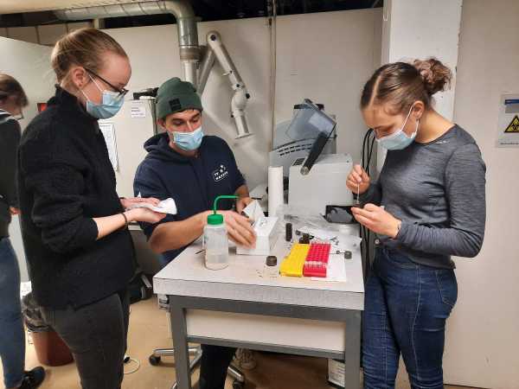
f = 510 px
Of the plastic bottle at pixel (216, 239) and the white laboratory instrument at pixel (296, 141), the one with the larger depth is the white laboratory instrument.
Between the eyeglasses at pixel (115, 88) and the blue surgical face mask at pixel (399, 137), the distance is 0.86 metres.
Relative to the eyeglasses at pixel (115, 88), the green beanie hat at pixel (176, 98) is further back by 0.29 metres.
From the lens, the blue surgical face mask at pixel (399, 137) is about 1.49 metres away.
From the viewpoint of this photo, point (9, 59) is 2.78 metres away.
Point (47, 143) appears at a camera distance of 1.36 metres.
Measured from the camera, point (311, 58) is 2.74 metres away.
